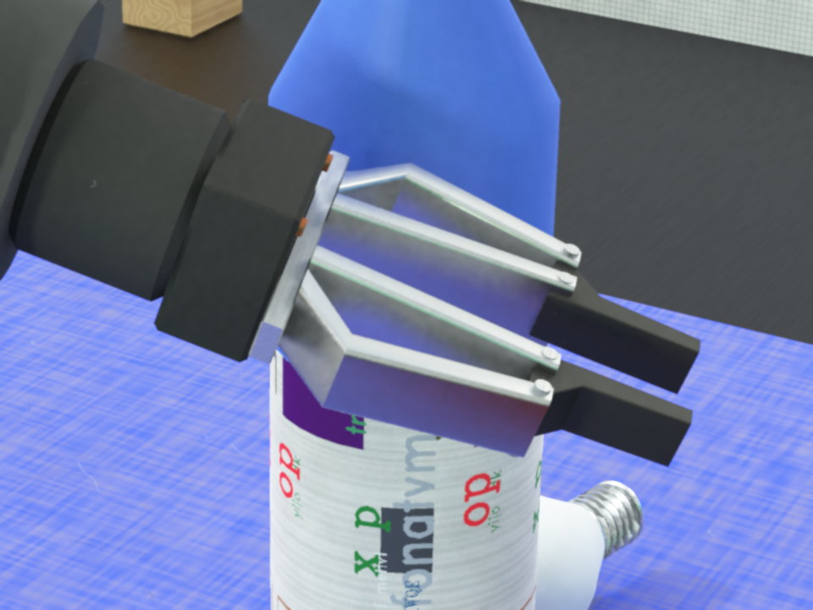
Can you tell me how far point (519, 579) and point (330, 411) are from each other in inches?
3.58

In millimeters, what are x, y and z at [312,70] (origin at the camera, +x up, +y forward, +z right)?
(68, 687, -28)

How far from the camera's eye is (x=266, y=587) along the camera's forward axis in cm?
89.5

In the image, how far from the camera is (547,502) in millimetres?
849

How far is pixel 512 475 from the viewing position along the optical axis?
0.733 metres

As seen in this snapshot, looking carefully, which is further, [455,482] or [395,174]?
[455,482]

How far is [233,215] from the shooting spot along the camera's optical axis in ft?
1.939

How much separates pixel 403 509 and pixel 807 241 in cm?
218.1

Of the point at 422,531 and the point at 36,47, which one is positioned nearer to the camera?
the point at 36,47

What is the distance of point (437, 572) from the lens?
732 mm

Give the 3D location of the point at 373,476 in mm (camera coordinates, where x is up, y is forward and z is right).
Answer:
(-52, 718, -10)

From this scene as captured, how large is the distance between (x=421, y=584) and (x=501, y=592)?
0.031 m

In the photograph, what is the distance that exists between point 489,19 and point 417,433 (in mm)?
126

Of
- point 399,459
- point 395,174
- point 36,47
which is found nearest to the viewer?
point 36,47

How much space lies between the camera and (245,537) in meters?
0.927

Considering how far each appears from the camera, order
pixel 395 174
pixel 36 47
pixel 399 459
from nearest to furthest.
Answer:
pixel 36 47 → pixel 395 174 → pixel 399 459

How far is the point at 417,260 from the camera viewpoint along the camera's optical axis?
63.2 centimetres

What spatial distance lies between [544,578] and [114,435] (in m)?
0.246

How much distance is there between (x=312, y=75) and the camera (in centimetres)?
68.6

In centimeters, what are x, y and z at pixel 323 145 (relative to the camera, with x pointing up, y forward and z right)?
(4.2, 62.1, -2.2)

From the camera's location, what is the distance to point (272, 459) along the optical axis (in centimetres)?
75.3

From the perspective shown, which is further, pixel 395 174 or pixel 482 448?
pixel 482 448

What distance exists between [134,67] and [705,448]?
96.14 inches
